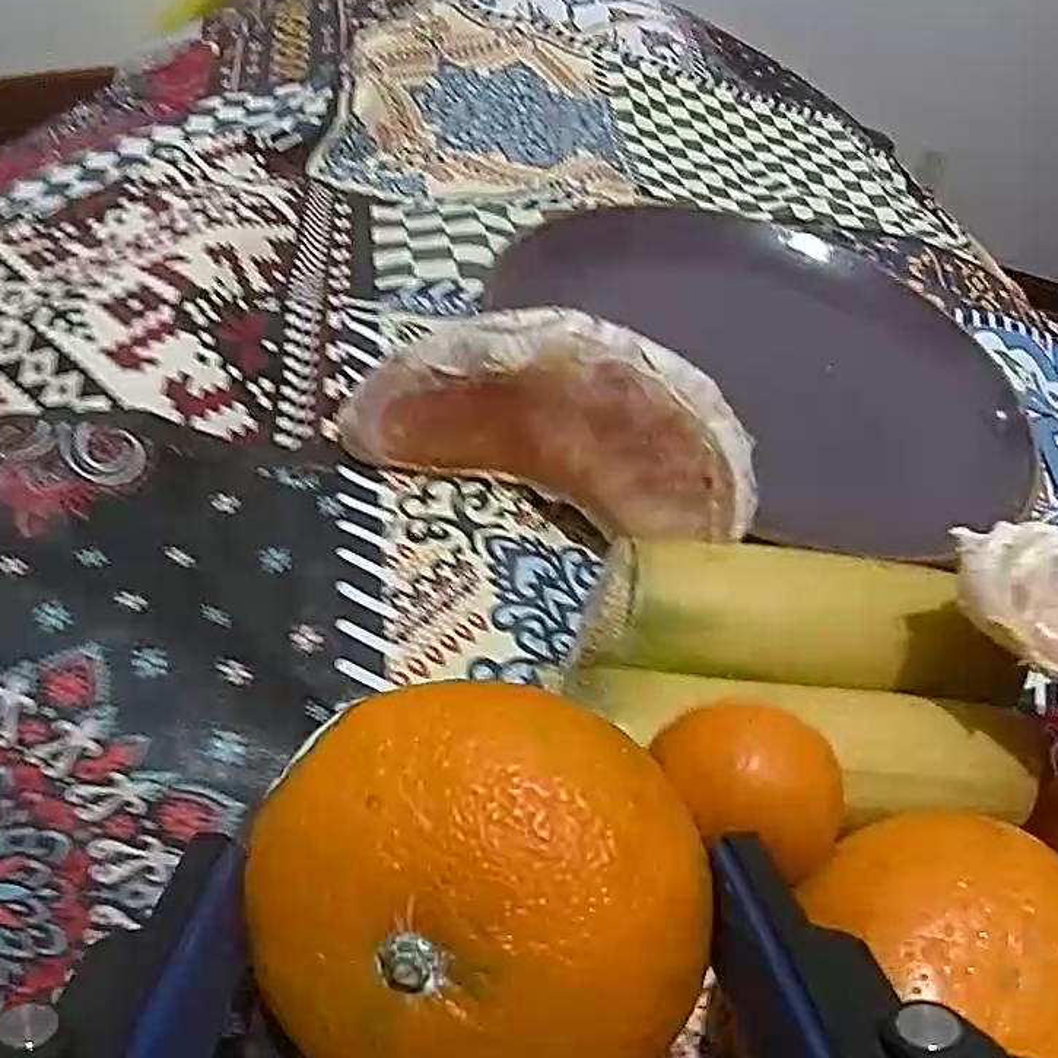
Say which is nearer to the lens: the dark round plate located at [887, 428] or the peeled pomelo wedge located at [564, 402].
peeled pomelo wedge
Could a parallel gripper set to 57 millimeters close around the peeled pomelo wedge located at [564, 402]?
Yes
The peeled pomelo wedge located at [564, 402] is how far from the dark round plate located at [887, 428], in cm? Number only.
13.6
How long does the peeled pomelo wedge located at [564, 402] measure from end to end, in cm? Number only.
9.5
